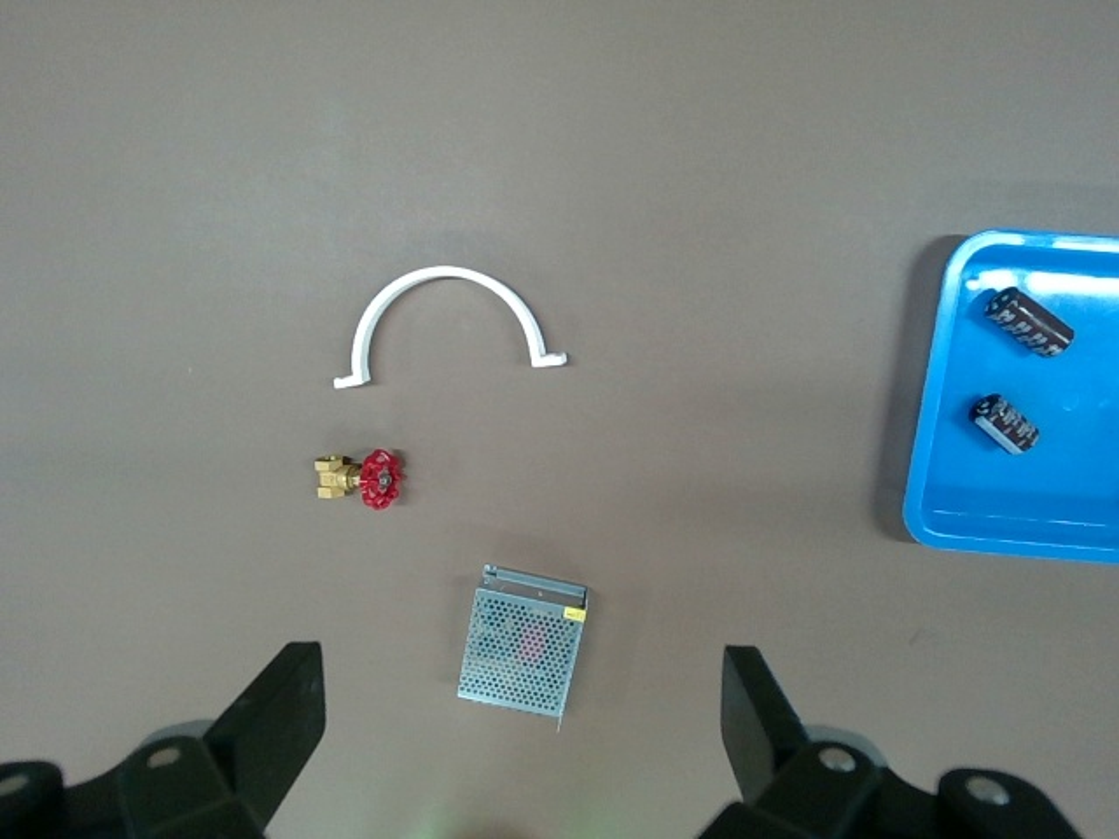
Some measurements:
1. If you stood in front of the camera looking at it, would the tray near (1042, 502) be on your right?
no
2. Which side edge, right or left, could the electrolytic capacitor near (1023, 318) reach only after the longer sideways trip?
left
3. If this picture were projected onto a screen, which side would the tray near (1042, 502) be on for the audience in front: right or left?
right
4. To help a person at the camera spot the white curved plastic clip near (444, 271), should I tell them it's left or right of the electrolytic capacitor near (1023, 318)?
left
